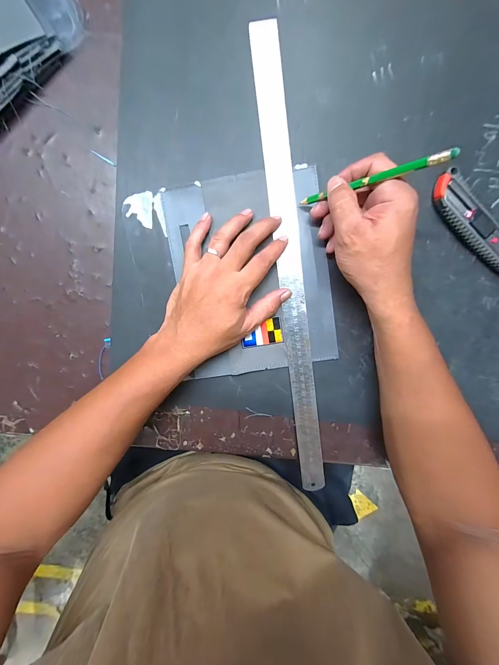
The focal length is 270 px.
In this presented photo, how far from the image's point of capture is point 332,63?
0.928ft

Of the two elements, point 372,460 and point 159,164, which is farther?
point 372,460

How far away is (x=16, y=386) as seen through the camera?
0.340 m

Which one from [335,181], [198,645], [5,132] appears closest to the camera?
[198,645]

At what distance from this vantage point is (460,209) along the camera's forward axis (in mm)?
292

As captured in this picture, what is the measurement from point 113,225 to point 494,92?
43.5cm

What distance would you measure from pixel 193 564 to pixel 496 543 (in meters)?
0.261

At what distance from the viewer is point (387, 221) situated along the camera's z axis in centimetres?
23.2

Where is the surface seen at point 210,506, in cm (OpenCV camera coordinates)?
(-4.1, 18.4, 28.6)

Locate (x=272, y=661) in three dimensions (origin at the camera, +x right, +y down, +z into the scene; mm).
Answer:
(16, 232, 191)

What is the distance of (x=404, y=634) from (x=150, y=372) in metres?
0.313

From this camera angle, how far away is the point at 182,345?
277 mm

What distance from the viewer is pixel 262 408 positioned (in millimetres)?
340

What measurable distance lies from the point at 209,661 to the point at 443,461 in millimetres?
246

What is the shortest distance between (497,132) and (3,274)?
1.895ft

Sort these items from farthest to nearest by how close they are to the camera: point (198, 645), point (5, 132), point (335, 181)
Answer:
point (5, 132) > point (335, 181) > point (198, 645)

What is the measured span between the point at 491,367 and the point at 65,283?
1.695ft

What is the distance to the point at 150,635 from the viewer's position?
0.185m

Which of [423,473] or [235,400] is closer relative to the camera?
[423,473]

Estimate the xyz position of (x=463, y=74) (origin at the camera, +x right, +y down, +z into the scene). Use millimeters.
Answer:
(223, -269, 283)

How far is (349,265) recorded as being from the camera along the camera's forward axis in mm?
256

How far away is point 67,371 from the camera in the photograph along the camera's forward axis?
1.109ft

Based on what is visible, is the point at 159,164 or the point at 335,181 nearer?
the point at 335,181
